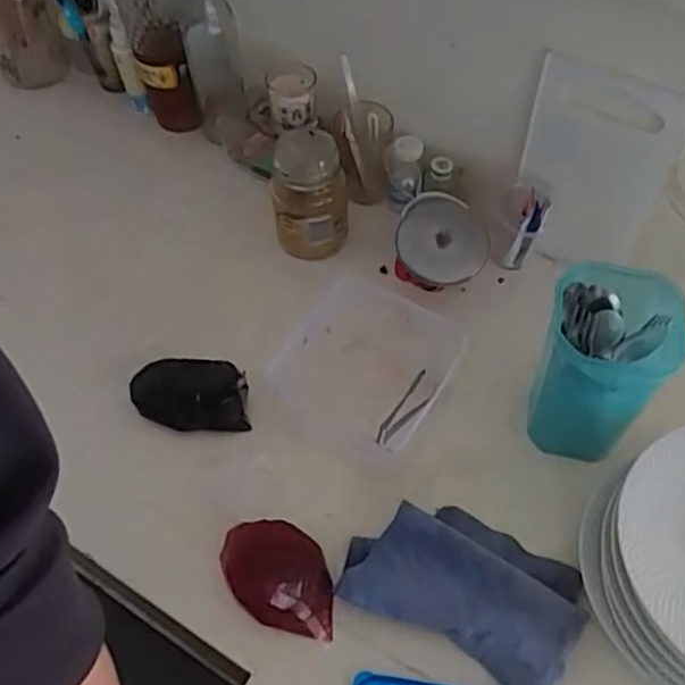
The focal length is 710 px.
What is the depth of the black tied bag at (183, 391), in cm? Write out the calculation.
Edge pixels: (129, 393), (248, 394)
Real size ≈ 11.2 cm
Size in the image = √((248 - 129)² + (394 - 393)²) = 119 px
Distance from the camera = focal length · real size / size in the image = 710 · 11.2 / 119 = 66.8 cm
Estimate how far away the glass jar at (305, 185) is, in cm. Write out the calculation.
Edge pixels: (302, 127), (316, 260)
Real size ≈ 14.3 cm
Size in the image = √((316 - 302)² + (260 - 127)²) = 134 px
Distance from the camera = focal length · real size / size in the image = 710 · 14.3 / 134 = 75.8 cm
